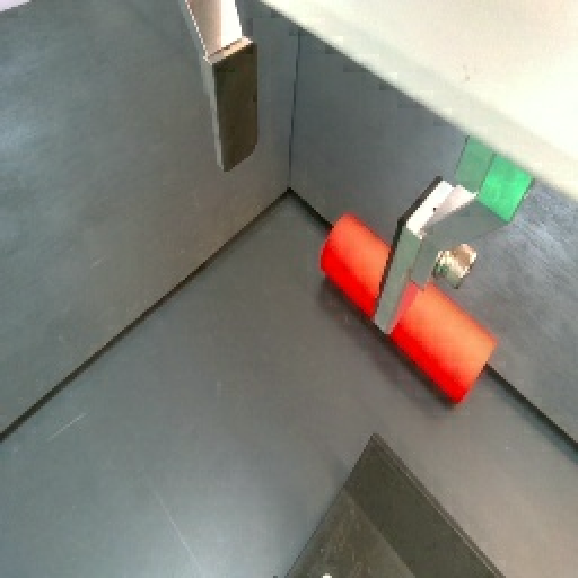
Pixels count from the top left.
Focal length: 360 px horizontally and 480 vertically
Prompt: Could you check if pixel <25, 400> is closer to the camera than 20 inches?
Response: yes

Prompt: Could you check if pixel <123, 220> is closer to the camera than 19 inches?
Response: yes

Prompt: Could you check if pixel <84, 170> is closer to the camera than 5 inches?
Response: no

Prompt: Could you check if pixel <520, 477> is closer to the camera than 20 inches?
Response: yes

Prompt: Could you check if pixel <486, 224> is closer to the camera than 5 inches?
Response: yes

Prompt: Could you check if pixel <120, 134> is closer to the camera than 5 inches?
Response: no

